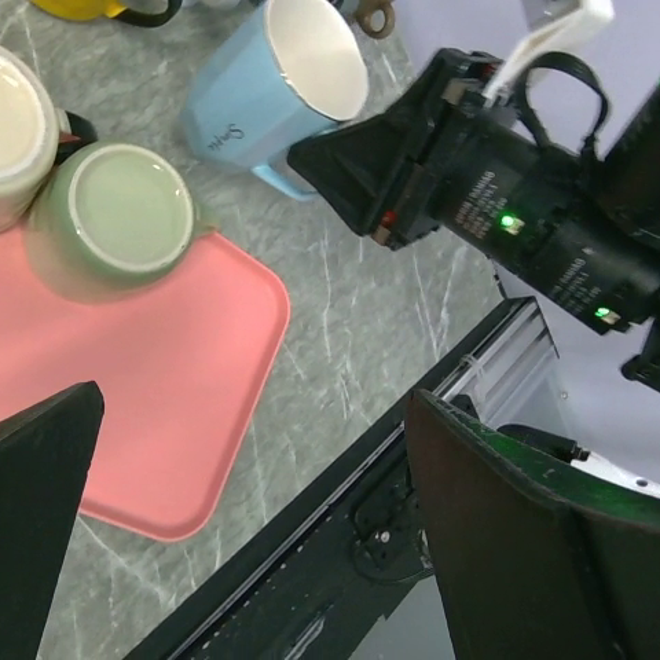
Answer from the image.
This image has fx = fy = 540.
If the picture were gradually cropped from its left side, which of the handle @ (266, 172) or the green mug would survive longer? the handle
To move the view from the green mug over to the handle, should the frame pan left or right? right
